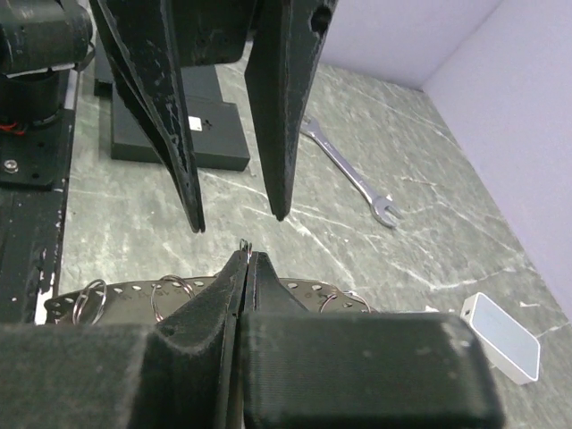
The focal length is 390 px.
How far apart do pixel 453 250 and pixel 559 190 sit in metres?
0.223

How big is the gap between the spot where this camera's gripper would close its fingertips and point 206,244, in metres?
0.266

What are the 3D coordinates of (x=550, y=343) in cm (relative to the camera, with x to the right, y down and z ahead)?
(37.6, 18.4, 56.6)

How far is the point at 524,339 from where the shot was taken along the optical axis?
51.1 centimetres

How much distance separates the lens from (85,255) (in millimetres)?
341

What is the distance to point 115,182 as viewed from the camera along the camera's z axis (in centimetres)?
39.8

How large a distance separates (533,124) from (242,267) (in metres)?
0.742

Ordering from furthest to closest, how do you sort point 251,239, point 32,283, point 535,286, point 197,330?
point 535,286, point 251,239, point 32,283, point 197,330

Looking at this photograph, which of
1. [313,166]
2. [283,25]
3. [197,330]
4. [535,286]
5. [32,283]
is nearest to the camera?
[197,330]

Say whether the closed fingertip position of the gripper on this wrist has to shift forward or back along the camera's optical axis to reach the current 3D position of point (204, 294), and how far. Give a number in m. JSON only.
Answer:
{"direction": "back", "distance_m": 0.049}

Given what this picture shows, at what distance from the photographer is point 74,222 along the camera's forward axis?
354mm

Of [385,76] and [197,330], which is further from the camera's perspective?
[385,76]

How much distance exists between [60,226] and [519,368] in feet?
1.753

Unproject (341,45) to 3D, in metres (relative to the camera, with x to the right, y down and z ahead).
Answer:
(0.108, -0.332, 0.762)

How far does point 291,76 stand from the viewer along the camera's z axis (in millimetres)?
138

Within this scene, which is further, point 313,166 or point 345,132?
point 345,132

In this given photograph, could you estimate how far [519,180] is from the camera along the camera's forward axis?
2.308ft

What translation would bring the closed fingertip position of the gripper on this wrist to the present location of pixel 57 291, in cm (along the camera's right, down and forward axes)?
(-17.8, 4.7, 16.4)

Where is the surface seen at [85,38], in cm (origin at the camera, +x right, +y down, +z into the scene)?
(-17.6, -15.4, 32.8)

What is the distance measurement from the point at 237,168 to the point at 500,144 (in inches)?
21.02

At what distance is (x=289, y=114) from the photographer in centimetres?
14.5

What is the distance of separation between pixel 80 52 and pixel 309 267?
314mm

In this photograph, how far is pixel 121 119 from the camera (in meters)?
0.419

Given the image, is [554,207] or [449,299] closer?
[449,299]

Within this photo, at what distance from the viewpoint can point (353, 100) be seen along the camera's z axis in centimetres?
72.3

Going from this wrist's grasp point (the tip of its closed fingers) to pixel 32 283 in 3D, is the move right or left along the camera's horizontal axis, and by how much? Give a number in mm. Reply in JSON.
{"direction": "left", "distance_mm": 196}

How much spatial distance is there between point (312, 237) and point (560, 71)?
1.750ft
